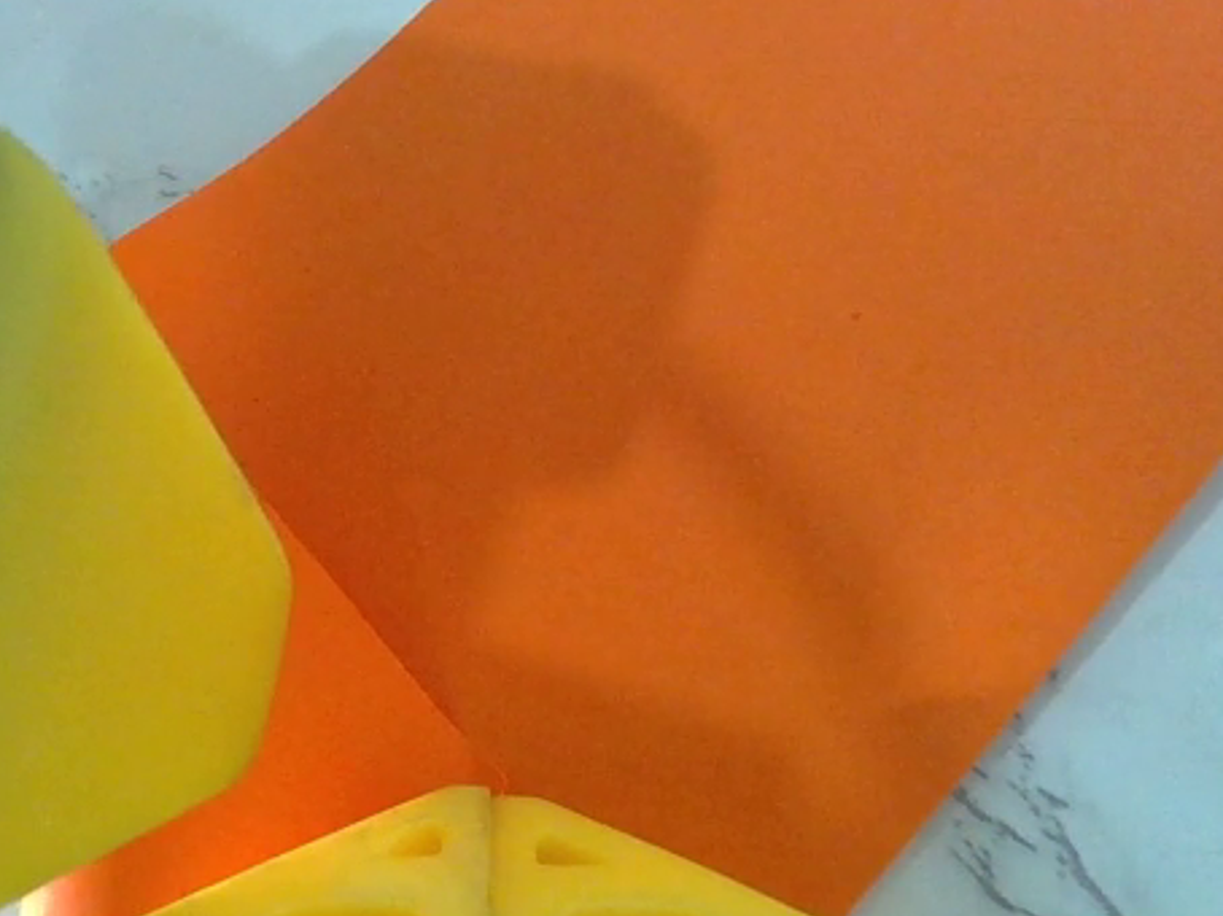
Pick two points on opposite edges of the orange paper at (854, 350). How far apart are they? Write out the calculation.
Physical size ≈ 9.7 cm
Edge pixels: (435, 3), (1124, 574)
Size in the image = √((1124 - 435)² + (574 - 3)²) = 895 px
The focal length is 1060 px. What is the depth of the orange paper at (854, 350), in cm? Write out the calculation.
Depth = focal length × physical size / size in the image = 1060 × 9.7 / 895 = 11.5 cm
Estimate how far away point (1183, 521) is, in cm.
9.6
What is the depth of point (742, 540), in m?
0.102
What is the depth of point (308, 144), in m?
0.125
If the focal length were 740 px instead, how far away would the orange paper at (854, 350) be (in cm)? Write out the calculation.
Depth = focal length × physical size / size in the image = 740 × 9.7 / 895 = 8.0 cm
